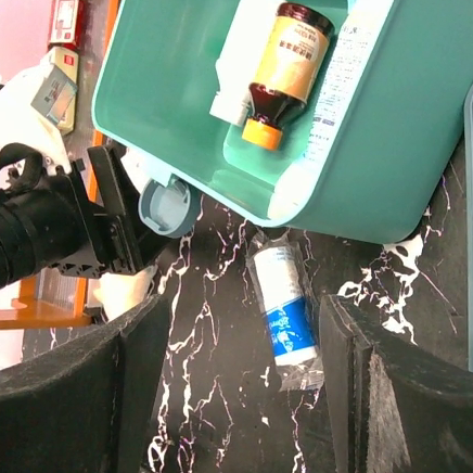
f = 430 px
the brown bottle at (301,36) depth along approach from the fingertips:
21.7 cm
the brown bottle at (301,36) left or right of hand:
right
